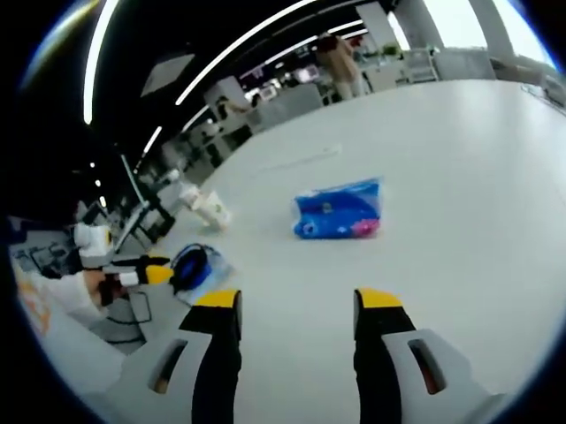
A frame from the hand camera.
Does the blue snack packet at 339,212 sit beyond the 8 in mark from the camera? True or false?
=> True.
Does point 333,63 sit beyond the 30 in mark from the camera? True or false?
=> True.
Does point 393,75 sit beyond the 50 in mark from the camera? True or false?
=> True.
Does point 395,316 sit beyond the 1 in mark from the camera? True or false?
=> True.
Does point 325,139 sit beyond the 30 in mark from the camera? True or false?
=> False.
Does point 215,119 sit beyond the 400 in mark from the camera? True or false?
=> False.
